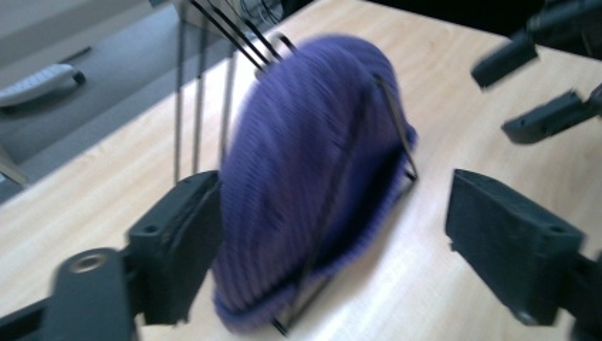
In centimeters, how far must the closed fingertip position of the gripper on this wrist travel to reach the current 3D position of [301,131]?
4.1

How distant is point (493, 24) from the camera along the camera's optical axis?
3.756ft

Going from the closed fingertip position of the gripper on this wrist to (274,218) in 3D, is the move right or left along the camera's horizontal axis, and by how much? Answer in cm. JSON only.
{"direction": "left", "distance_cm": 2.3}

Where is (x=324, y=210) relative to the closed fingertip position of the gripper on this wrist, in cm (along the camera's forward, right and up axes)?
(7.4, 0.4, -1.7)

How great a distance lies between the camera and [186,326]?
9.85 inches

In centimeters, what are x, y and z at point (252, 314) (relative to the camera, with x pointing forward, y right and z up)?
(20.2, -3.3, -9.5)

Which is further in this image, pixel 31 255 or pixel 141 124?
pixel 141 124

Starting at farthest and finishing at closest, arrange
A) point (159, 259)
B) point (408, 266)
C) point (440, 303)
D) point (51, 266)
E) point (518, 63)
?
point (51, 266) → point (408, 266) → point (440, 303) → point (518, 63) → point (159, 259)

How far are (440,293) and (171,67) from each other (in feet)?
5.318

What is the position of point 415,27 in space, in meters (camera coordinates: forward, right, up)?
(0.485, 0.180, 0.227)

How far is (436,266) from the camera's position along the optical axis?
0.259 metres

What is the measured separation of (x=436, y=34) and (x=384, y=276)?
38.7 centimetres

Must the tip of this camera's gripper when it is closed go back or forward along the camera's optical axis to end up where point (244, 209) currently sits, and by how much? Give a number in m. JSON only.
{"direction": "forward", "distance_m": 0.027}

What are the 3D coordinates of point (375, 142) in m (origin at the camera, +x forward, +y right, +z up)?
(0.218, 0.052, 0.020)

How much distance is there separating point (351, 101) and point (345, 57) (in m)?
0.023

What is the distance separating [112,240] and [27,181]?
3.980ft

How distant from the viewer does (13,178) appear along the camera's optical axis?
1.115m

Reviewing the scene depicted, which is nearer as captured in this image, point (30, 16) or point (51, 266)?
point (51, 266)

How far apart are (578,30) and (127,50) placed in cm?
195.3

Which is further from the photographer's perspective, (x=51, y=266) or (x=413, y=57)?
(x=413, y=57)

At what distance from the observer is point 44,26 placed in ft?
3.302

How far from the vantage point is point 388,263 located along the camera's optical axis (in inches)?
10.40

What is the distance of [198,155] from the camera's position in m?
0.364

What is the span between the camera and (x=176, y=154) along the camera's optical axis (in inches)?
14.50

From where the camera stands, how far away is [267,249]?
159 mm

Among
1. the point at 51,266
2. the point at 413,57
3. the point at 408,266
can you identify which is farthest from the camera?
the point at 413,57
